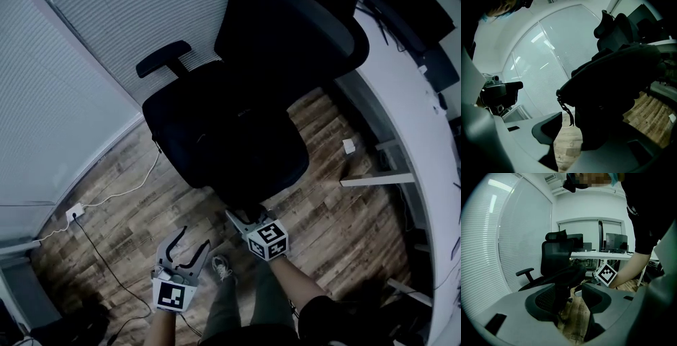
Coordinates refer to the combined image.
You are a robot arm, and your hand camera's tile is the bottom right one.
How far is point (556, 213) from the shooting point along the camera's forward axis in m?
1.469

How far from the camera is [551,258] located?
0.717 m

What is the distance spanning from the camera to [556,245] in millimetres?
723

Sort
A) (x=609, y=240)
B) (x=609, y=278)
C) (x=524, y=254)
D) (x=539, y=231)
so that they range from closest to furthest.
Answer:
(x=609, y=278) → (x=524, y=254) → (x=539, y=231) → (x=609, y=240)

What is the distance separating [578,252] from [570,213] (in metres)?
1.391

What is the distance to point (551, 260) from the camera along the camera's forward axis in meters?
0.713

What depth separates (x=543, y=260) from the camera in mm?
739

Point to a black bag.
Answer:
[566, 273]

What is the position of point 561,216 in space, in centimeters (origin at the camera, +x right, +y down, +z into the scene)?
(-27.3, -147.5, 145.4)

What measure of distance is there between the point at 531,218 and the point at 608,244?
1.793 meters

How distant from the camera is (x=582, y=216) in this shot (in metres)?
1.289

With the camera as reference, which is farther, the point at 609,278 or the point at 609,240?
the point at 609,240

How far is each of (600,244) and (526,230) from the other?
200.0cm

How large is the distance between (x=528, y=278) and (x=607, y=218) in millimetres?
2408

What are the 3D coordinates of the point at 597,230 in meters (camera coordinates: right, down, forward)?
(0.938, -0.941, 1.408)

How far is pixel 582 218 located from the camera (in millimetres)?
1369

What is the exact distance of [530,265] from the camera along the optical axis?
2.552ft

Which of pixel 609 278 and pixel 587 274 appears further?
pixel 587 274
